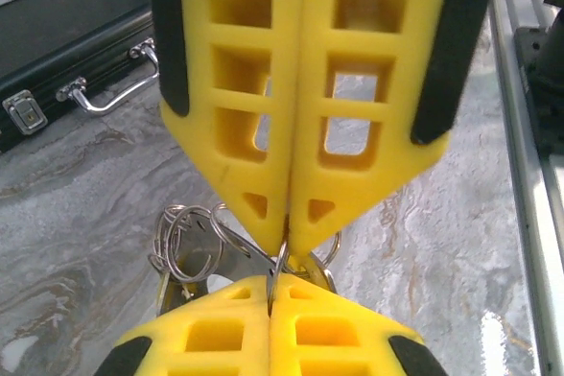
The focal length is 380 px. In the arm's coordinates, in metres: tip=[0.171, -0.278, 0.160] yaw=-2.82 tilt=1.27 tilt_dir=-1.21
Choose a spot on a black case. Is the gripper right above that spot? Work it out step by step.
Black case: at (77, 28)
Spot straight below the gripper: (267, 297)
Gap right in the picture ≈ -0.215 m
Gap up in the picture ≈ 0.346 m
Picture right, in the arm's axes = (cos(yaw), sin(yaw)) = (cos(-2.82), sin(-2.82)) = (-0.949, -0.316)
Picture up, in the arm's axes = (-sin(yaw), cos(yaw)) = (0.316, -0.949)
Move = gap right * picture right + gap up * picture up = -0.215 * (-0.949, -0.316) + 0.346 * (0.316, -0.949) = (0.313, -0.260) m
Target = tip + move = (0.171, -0.278) + (0.313, -0.260) = (0.484, -0.538) m
Length of the move = sqrt(0.313^2 + (-0.260)^2) = 0.407 m
Lined up (within 0.02 m)? 0.407 >= 0.02, so no
